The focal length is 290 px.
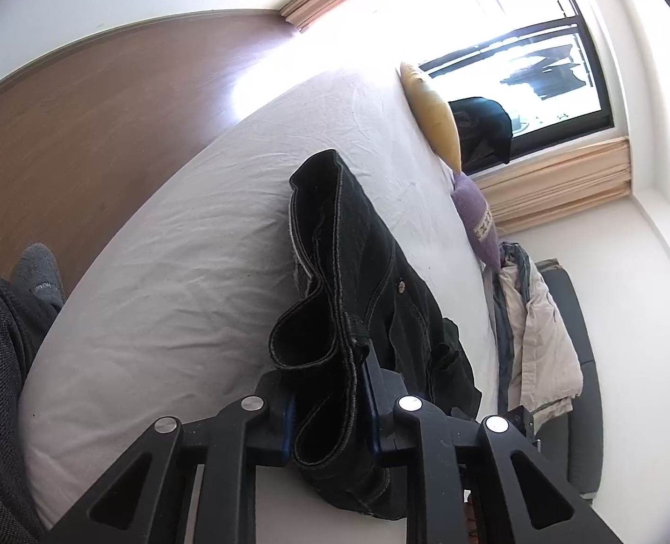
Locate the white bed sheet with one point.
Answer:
(176, 277)

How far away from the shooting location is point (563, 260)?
2428 mm

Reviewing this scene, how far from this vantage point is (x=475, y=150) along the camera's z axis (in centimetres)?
213.8

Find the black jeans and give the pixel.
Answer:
[358, 310]

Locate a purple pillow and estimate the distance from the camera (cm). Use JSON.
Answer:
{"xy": [477, 217], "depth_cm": 113.7}

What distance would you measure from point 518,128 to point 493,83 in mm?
595

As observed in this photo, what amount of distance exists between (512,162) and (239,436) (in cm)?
329.4

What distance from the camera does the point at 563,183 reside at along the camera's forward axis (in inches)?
83.24

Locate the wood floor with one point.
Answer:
(82,137)

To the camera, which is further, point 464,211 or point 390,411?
point 464,211

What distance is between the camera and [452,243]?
2.441 feet

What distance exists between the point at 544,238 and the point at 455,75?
2140mm

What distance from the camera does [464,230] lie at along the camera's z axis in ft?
3.662

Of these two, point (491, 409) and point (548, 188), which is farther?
point (548, 188)

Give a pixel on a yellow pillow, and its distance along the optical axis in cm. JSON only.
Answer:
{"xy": [433, 114], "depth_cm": 89.3}

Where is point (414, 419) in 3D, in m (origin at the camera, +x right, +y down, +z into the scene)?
(0.023, 0.042, 0.073)

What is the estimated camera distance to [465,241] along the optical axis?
1.051 meters

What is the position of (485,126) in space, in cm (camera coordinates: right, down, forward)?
(122.6, -119.4, 189.3)

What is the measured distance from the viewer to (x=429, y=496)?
0.150 feet

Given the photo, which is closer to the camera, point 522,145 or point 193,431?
point 193,431

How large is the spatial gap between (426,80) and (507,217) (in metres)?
2.613

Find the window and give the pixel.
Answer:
(526, 67)

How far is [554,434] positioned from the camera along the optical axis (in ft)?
3.981
